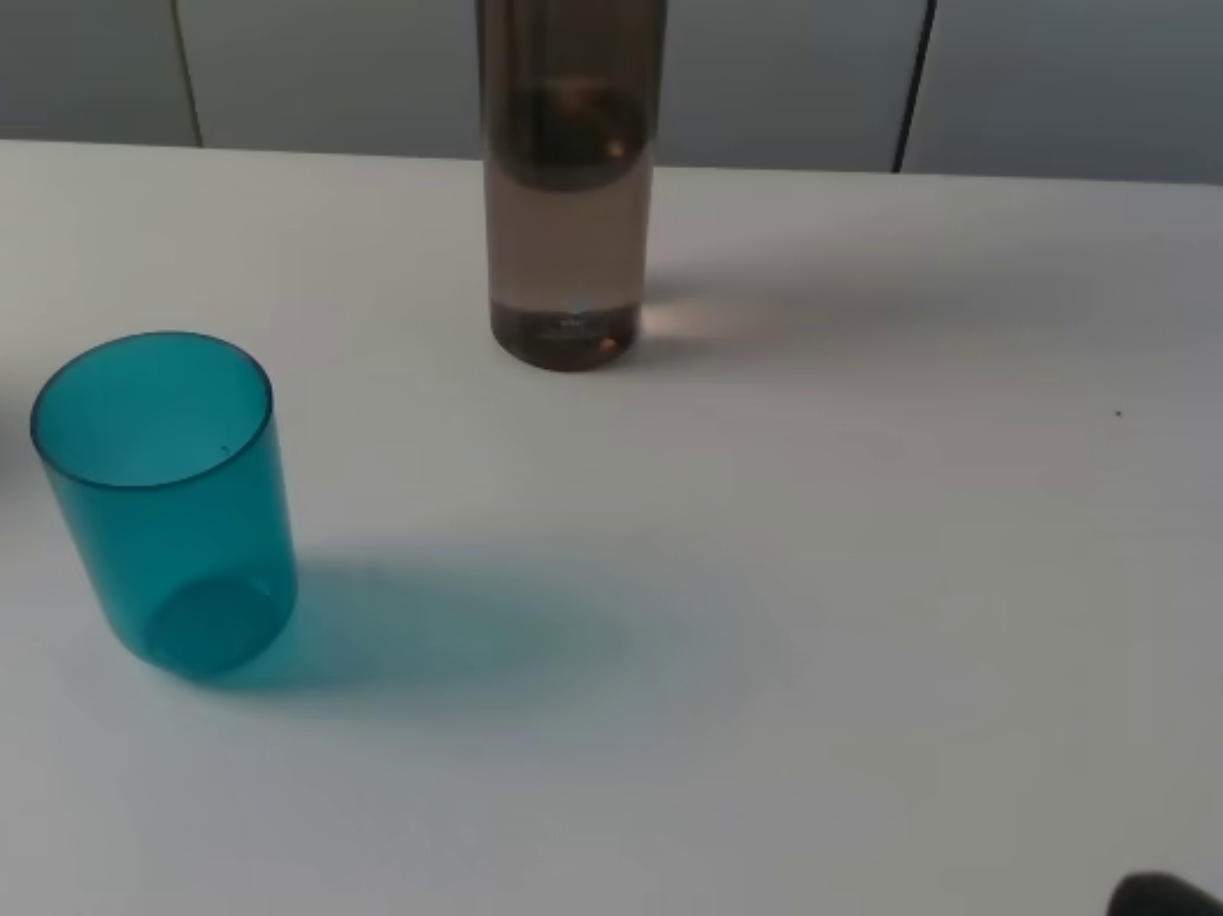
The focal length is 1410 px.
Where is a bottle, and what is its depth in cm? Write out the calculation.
Location: (573, 68)
Endpoints: (487, 185), (649, 185)
Size in pixels = 649 - 487 = 162 px
Physical size: about 6.0 cm
Depth = focal length * physical size / size in pixels = 1410 * 6.0 / 162 = 52.2 cm
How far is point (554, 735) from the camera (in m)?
0.45
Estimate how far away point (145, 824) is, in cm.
42.8
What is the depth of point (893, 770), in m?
0.45
